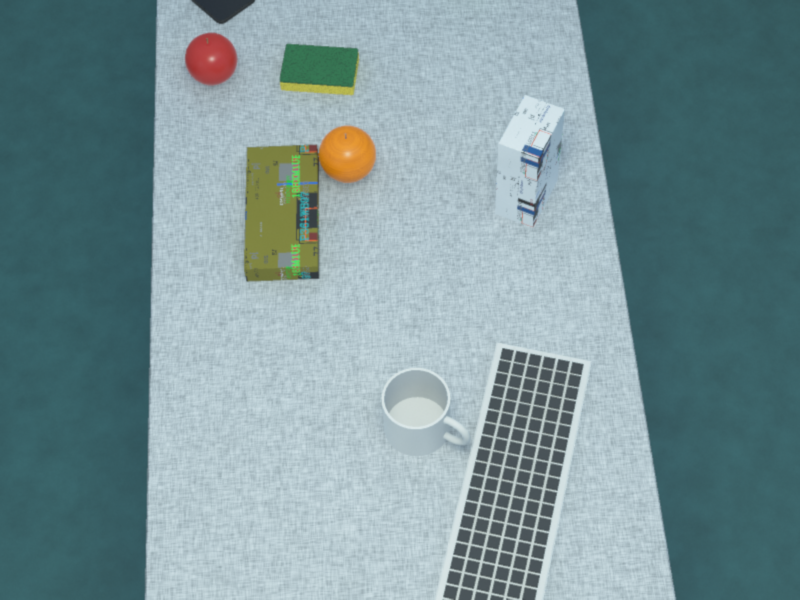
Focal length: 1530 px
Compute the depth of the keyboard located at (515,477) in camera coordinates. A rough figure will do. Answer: ~2.0 m
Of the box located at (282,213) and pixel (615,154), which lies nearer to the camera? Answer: The box located at (282,213)
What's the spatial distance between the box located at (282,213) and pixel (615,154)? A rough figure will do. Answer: ~1.3 m
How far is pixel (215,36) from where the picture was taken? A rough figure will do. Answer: ~2.3 m
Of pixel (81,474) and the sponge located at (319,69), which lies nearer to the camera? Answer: The sponge located at (319,69)
